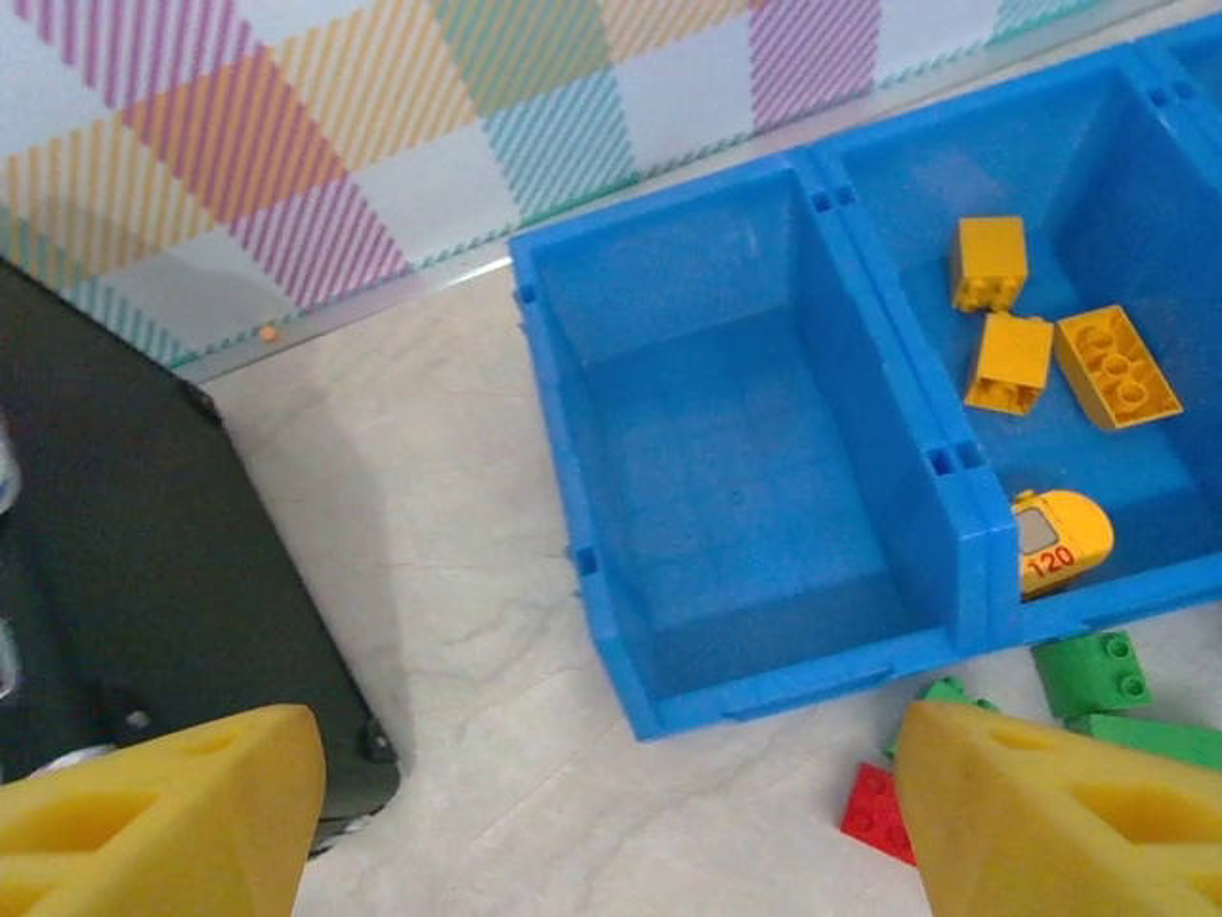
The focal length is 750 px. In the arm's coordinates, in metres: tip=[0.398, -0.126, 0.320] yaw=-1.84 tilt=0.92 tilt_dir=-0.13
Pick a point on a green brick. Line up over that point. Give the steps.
Green brick: pixel (1089, 673)
Where the gripper would land: (717, 804)
Error right in the image ≈ 0.165 m
Error up in the image ≈ 0.049 m
Image right, in the arm's axes = (cos(yaw), sin(yaw)) = (cos(-1.84), sin(-1.84)) = (-0.266, -0.964)
Image up, in the arm's axes = (-sin(yaw), cos(yaw)) = (0.964, -0.266)
Move = error right × image right + error up × image up = 0.165 × (-0.266, -0.964) + 0.049 × (0.964, -0.266) = (0.003, -0.172) m
Target = tip + move = (0.398, -0.126) + (0.003, -0.172) = (0.401, -0.298) m
Distance to move = √(0.003² + (-0.172)²) = 0.172 m
Already lined up (within 0.02 m)? 0.172 ≥ 0.02, so no
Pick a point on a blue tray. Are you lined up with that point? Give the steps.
Blue tray: pixel (787, 491)
Where the gripper would land: (717, 804)
Error right in the image ≈ 0.049 m
Error up in the image ≈ 0.154 m
Image right, in the arm's axes = (cos(yaw), sin(yaw)) = (cos(-1.84), sin(-1.84)) = (-0.266, -0.964)
Image up, in the arm's axes = (-sin(yaw), cos(yaw)) = (0.964, -0.266)
Move = error right × image right + error up × image up = 0.049 × (-0.266, -0.964) + 0.154 × (0.964, -0.266) = (0.135, -0.088) m
Target = tip + move = (0.398, -0.126) + (0.135, -0.088) = (0.533, -0.214) m
Distance to move = √(0.135² + (-0.088)²) = 0.161 m
Lined up (within 0.02 m)? 0.161 ≥ 0.02, so no
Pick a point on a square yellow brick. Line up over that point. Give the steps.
Square yellow brick: pixel (990, 249)
Where the gripper would land: (717, 804)
Error right in the image ≈ 0.168 m
Error up in the image ≈ 0.269 m
Image right, in the arm's axes = (cos(yaw), sin(yaw)) = (cos(-1.84), sin(-1.84)) = (-0.266, -0.964)
Image up, in the arm's axes = (-sin(yaw), cos(yaw)) = (0.964, -0.266)
Move = error right × image right + error up × image up = 0.168 × (-0.266, -0.964) + 0.269 × (0.964, -0.266) = (0.215, -0.234) m
Target = tip + move = (0.398, -0.126) + (0.215, -0.234) = (0.613, -0.360) m
Distance to move = √(0.215² + (-0.234)²) = 0.318 m
Already lined up (within 0.02 m)? 0.318 ≥ 0.02, so no
